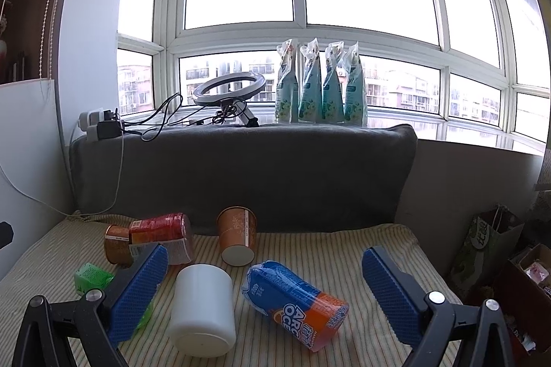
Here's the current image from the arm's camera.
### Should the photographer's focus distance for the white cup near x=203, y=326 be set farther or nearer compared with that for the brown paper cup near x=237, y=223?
Nearer

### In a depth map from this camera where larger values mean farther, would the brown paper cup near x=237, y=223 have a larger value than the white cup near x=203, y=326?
Yes

